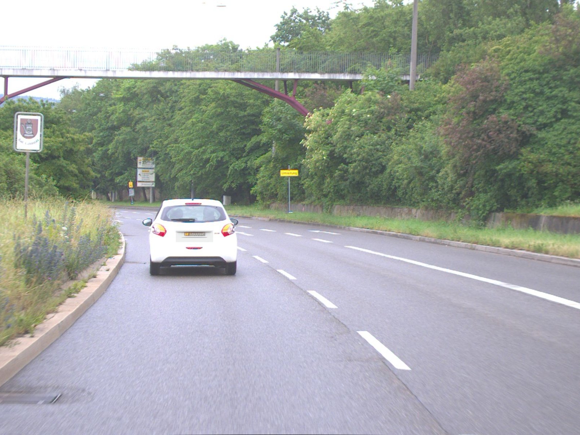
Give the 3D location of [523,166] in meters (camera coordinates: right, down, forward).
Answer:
(7.19, -1.55, 38.44)

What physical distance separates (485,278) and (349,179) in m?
33.7

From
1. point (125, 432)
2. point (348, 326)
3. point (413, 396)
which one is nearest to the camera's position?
point (125, 432)

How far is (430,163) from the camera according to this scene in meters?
47.8

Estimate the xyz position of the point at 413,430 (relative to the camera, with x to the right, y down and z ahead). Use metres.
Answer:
(0.83, 1.42, 8.35)

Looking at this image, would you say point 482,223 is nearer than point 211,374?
No

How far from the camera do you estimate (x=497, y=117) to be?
1592 inches

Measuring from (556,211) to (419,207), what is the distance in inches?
610

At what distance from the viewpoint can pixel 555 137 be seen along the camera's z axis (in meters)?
38.4

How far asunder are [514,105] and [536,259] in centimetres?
1051

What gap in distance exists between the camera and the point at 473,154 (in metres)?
39.5

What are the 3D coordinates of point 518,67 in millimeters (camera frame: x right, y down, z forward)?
(9165, -5974, 49871)

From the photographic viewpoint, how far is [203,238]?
2276cm

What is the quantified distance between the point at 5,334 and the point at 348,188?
179 feet

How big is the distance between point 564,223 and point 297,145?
45019mm

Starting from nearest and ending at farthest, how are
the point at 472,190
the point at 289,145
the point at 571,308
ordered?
the point at 571,308 → the point at 472,190 → the point at 289,145

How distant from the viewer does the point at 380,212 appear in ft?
194

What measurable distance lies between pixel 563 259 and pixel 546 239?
4.99 metres

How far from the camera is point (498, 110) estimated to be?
40.1m

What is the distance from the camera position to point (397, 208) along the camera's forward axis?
56.1 metres

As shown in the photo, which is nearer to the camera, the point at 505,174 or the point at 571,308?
the point at 571,308

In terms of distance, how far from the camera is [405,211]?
180ft

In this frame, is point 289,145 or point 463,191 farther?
point 289,145
